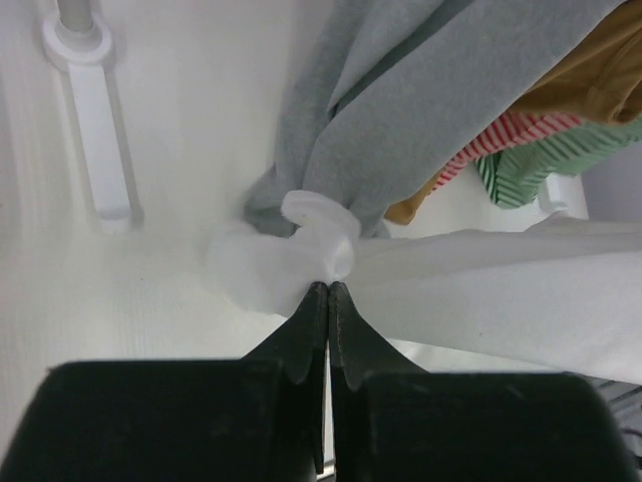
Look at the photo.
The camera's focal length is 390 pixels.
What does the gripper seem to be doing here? It seems to be picking up or moving a piece of white fabric.
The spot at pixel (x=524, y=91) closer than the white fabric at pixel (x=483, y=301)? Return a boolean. False
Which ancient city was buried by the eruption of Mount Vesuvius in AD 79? Pompeii was buried by that eruption, along with nearby towns such as Herculaneum.
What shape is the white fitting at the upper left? It is a long, narrow bar with a rounded end, joined to a round piece at the top.
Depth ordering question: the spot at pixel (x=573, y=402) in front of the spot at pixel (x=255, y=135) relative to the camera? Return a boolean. True
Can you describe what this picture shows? A black two-fingered gripper is at a piece of white fabric over a pale surface, with grey, brown, red-striped and green-striped cloth items nearby and a white bar-shaped fitting at the upper left.
